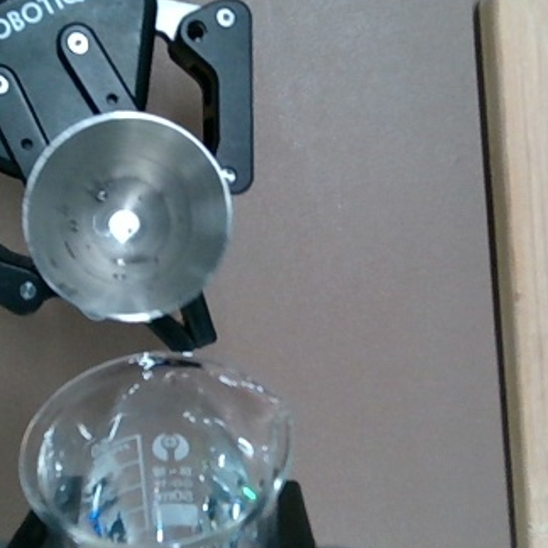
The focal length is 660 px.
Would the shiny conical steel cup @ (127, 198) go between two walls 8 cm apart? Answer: Yes.
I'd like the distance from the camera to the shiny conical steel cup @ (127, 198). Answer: Around 14.3 cm.
